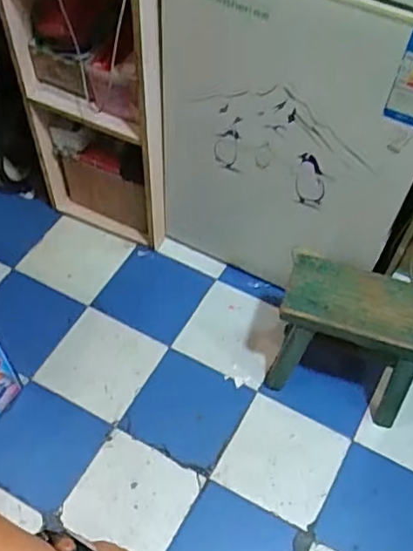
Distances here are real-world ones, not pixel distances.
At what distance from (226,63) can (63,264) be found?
0.679 meters

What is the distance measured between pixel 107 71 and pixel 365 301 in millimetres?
714

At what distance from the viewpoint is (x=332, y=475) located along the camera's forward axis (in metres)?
1.246

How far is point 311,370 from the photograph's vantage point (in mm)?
1389

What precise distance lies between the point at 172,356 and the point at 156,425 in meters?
0.184

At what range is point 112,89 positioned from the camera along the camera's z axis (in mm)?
1238

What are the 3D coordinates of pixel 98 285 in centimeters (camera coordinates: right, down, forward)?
(-28.8, 3.2, 153.3)

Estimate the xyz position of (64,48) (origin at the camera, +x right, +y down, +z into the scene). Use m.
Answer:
(-0.303, -0.476, 1.284)

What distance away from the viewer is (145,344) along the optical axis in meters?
1.405

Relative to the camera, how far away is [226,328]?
1.466m

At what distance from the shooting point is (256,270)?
1.547m

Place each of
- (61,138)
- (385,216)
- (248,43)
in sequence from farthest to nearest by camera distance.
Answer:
(61,138) → (385,216) → (248,43)

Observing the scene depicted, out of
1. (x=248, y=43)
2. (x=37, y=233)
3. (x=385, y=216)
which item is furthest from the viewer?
(x=37, y=233)

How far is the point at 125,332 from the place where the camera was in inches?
56.09

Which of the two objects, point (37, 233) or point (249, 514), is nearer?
point (249, 514)

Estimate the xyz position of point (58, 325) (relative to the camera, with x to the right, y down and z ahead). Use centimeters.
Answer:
(-37.2, 13.0, 143.1)

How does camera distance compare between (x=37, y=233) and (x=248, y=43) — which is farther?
(x=37, y=233)

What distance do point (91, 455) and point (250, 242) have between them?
0.651 meters

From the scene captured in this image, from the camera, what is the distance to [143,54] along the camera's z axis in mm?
1193

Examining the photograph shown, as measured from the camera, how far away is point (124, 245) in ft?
5.250

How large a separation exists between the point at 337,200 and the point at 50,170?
77.3 cm

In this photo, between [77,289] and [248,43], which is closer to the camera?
[248,43]

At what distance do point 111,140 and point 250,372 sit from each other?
2.118 ft
